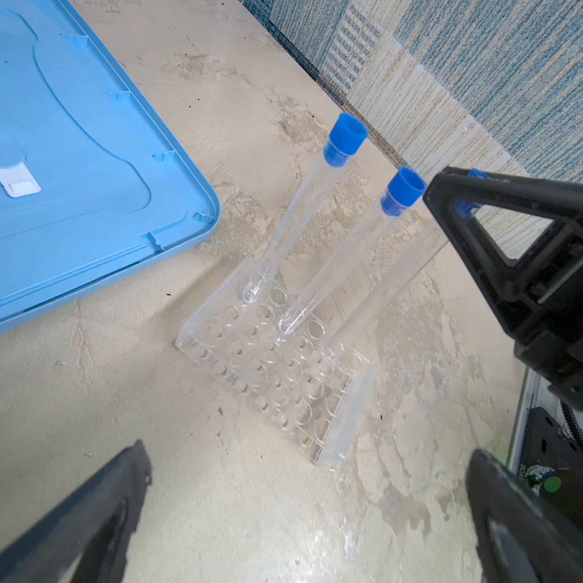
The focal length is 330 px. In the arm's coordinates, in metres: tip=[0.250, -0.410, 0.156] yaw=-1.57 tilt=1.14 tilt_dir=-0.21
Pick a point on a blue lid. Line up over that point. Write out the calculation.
Blue lid: pixel (10, 176)
Where the gripper would land: (205, 506)
Offset right in the image ≈ -0.171 m
Offset up in the image ≈ 0.179 m
Image right, in the arm's axes = (cos(yaw), sin(yaw)) = (cos(-1.57), sin(-1.57)) = (0.001, -1.000)
Image up, in the arm's axes = (-sin(yaw), cos(yaw)) = (1.000, 0.001)
Move = offset right × image right + offset up × image up = -0.171 × (0.001, -1.000) + 0.179 × (1.000, 0.001) = (0.179, 0.171) m
New position = tip + move = (0.250, -0.410) + (0.179, 0.171) = (0.429, -0.239) m
Length of the move = √(0.179² + 0.171²) = 0.248 m
Lined up to begin with (within 0.02 m)? 0.248 ≥ 0.02, so no
